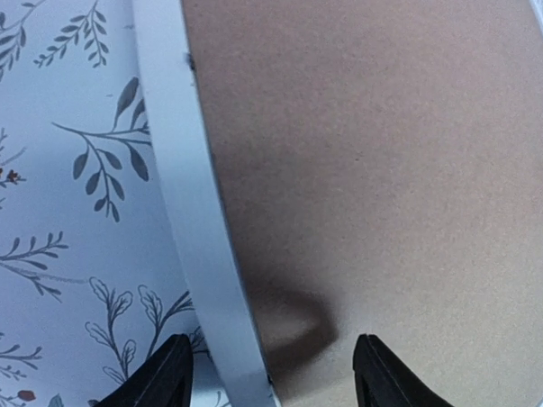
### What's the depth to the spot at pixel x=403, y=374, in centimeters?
6.7 cm

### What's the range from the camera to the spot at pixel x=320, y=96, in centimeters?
10.6 cm

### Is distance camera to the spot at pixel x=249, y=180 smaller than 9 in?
yes

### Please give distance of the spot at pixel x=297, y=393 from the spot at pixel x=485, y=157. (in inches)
5.5 in

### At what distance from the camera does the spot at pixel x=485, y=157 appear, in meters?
0.125 m

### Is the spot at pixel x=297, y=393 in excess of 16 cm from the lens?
no

